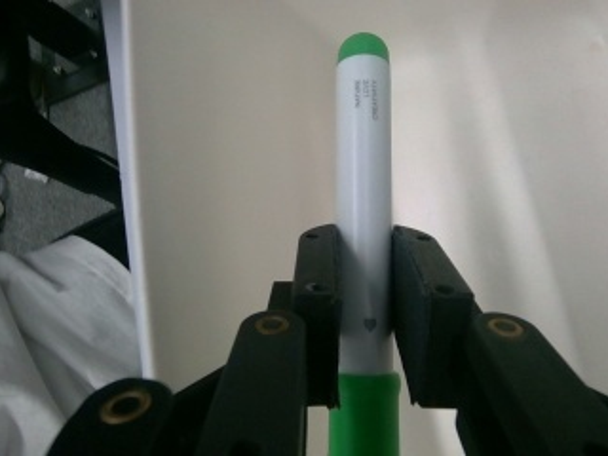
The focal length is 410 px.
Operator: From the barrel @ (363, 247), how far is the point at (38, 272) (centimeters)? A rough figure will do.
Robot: 40cm
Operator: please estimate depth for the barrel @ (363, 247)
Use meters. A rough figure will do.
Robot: 0.10m
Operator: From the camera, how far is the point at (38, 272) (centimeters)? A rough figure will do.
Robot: 40cm
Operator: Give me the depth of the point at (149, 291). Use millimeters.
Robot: 96mm
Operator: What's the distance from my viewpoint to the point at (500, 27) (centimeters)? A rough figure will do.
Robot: 20cm
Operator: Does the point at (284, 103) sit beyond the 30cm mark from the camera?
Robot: No
